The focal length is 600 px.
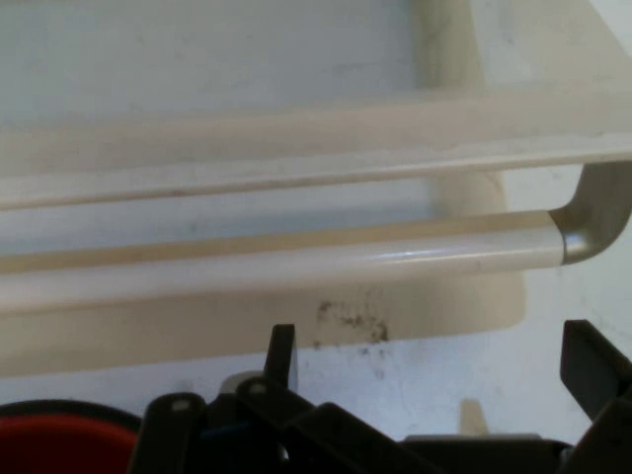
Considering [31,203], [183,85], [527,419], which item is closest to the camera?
[31,203]

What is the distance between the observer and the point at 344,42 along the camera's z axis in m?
0.344

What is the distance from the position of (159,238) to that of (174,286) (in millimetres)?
89

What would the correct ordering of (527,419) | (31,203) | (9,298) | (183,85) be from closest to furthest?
(31,203) < (9,298) < (527,419) < (183,85)

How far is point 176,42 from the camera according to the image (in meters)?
0.344

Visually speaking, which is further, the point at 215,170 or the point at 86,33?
the point at 86,33

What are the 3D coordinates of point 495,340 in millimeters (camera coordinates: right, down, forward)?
(81, 47, 274)

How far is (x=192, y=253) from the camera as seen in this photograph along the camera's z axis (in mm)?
214

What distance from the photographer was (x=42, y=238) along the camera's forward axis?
295 mm

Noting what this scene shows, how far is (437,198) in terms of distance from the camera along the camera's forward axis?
30.4 cm

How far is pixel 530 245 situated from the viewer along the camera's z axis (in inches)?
8.50

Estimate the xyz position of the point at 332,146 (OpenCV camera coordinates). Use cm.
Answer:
(0.5, -2.7, 18.1)

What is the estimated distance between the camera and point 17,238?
29.5 centimetres

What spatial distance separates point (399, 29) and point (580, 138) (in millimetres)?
191

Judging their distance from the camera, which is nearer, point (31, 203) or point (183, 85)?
point (31, 203)

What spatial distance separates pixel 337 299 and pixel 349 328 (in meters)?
0.015

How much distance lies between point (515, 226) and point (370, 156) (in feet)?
0.236

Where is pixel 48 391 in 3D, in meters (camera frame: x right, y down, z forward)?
(-0.118, 0.068, 0.265)

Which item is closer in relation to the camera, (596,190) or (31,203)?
(31,203)

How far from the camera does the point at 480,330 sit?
276 mm

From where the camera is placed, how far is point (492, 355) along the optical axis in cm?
27.1

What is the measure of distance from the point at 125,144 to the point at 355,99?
17.2cm

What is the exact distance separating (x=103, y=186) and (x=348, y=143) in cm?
7.4
